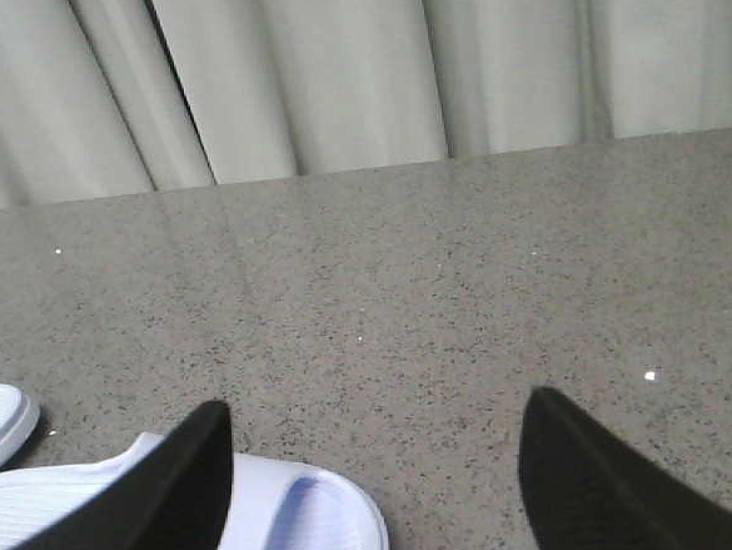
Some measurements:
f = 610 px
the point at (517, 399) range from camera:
35.1 centimeters
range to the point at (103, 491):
8.4 centimeters
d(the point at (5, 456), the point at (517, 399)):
30.4 centimeters
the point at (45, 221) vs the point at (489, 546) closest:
The point at (489, 546)
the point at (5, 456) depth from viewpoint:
37.3 centimeters
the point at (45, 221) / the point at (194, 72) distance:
24.5 centimeters
